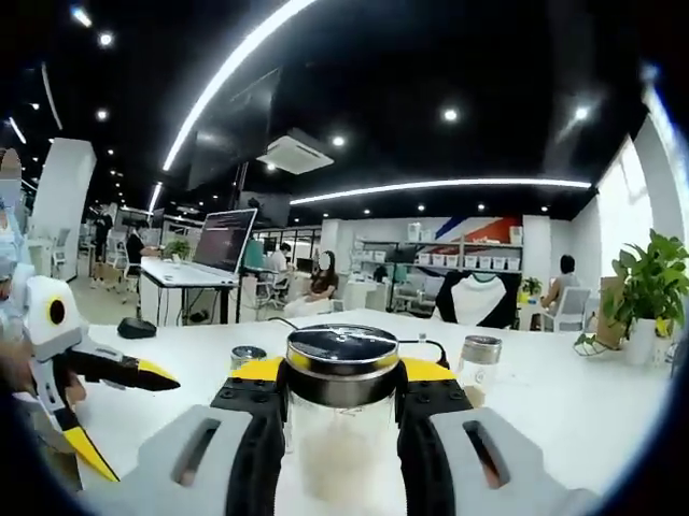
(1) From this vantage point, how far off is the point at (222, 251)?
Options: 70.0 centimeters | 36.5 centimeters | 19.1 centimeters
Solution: 70.0 centimeters
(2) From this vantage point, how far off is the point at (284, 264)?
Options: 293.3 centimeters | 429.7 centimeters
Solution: 429.7 centimeters
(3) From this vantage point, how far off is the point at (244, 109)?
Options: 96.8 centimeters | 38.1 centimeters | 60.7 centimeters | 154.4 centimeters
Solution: 60.7 centimeters
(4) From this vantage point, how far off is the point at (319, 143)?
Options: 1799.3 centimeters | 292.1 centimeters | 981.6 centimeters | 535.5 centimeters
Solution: 292.1 centimeters
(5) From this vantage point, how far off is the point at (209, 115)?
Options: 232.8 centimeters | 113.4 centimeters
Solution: 232.8 centimeters
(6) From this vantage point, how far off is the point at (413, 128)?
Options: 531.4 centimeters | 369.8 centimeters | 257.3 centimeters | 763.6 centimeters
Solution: 257.3 centimeters
